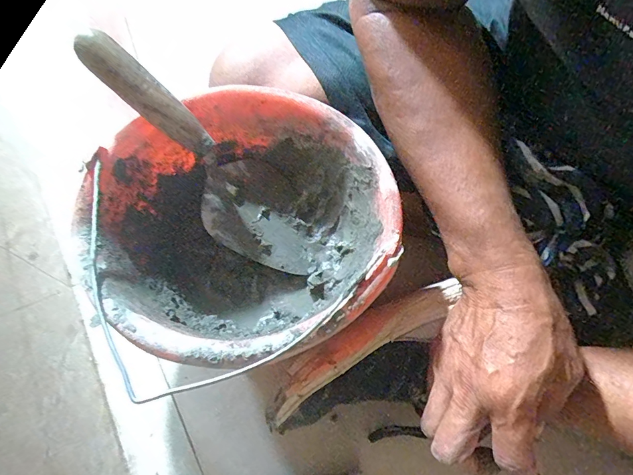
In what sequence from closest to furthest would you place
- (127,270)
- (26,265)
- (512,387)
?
(512,387) → (127,270) → (26,265)

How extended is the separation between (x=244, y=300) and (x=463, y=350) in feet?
0.666

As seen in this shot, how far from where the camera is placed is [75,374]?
35.5cm

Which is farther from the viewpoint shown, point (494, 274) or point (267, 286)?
point (267, 286)

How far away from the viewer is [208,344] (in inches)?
10.18

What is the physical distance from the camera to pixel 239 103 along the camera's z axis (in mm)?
353

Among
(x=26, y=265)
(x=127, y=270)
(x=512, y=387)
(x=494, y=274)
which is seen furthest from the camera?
(x=26, y=265)

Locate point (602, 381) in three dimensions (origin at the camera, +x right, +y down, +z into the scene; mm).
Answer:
(222, 112, 306)

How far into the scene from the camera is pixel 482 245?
291 mm

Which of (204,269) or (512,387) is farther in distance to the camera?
(204,269)

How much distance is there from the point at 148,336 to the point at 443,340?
21.7cm

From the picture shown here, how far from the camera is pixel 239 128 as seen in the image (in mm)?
372

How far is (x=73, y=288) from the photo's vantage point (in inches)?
17.07

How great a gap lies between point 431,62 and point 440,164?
78 millimetres

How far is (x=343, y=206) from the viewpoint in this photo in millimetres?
380

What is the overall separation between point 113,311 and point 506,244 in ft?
0.912

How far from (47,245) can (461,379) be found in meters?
0.427

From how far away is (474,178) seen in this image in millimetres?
294

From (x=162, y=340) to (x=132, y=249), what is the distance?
11.8 cm

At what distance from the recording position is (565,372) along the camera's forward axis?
0.870 ft

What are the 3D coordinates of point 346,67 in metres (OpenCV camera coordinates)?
(0.028, -0.156, 0.363)

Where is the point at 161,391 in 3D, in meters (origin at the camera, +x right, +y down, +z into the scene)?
(-0.149, 0.149, 0.379)
